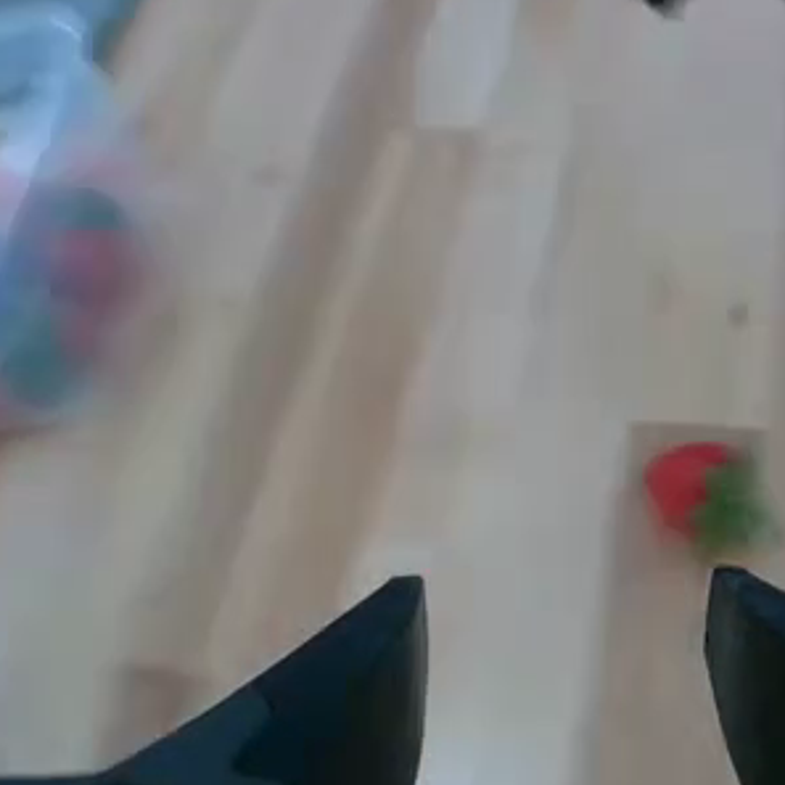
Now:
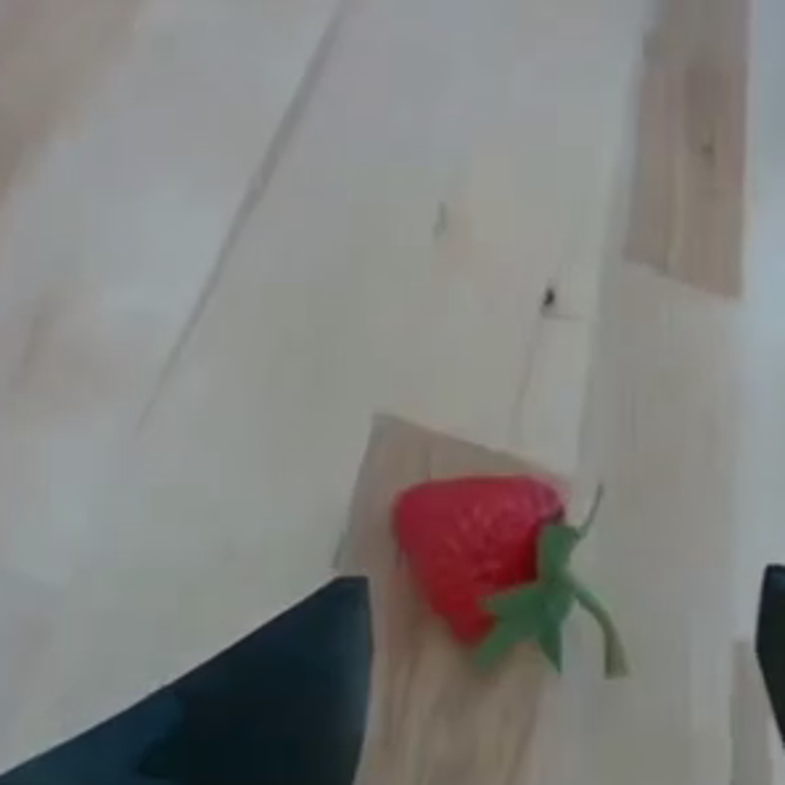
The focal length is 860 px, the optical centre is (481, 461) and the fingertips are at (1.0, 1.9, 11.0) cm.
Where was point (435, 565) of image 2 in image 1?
[667, 502]
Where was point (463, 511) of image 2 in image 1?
[670, 468]
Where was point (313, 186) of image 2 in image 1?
[567, 286]
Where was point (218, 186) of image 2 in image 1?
[512, 302]
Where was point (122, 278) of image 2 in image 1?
[472, 378]
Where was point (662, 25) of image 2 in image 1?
out of view
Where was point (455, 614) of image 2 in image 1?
[682, 528]
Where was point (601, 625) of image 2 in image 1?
[769, 522]
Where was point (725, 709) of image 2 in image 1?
out of view
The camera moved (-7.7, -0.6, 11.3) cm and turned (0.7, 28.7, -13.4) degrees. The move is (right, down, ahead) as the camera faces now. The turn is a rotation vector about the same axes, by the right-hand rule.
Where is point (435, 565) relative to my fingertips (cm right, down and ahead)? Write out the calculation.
Same point in image 1: (667, 502)
Lens distortion: small
With the camera's turn undone = (667, 502) rotated by (-0.7, -28.7, 13.4) degrees = (214, 505)
Shift in x = 214 - 435 = -221 px
Pixels from centre = 214 - 481 = -267 px
Depth = (focal length * move right - pixels from centre * move ahead) / shift = (860 * (-7.7) - (-267) * 11.3) / (-221) = (-6622 - (-3017.1)) / (-221) = -3604.9 / (-221) = 16.3 cm
Right of the camera = (x - centre x) * depth / focal length = (435 - 481) * 16.3 / 860 = -0.9 cm
Down from the camera = (y - centre y) * depth / focal length = (565 - 461) * 16.3 / 860 = 2.0 cm
Offset = (right, down, depth) - fingertips = (-0.9, 2.0, 16.3) - (1.0, 1.9, 11.0) = (-1.9, 0.1, 5.3) cm
Between the fingers? no
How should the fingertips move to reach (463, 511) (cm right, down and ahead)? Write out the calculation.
Same point in image 1: (670, 468)
Lens distortion: small
With the camera's turn undone = (670, 468) rotated by (-0.7, -28.7, 13.4) degrees = (225, 471)
Shift in x = 225 - 463 = -238 px
Pixels from centre = 225 - 481 = -256 px
Depth = (focal length * move right - pixels from centre * move ahead) / shift = (860 * (-7.7) - (-256) * 11.3) / (-238) = (-6622 - (-2892.8)) / (-238) = -3729.2 / (-238) = 15.7 cm
Right of the camera = (x - centre x) * depth / focal length = (463 - 481) * 15.7 / 860 = -0.3 cm
Down from the camera = (y - centre y) * depth / focal length = (511 - 461) * 15.7 / 860 = 0.9 cm
Offset = (right, down, depth) - fingertips = (-0.3, 0.9, 15.7) - (1.0, 1.9, 11.0) = (-1.3, -1.0, 4.7) cm
Between the fingers? no
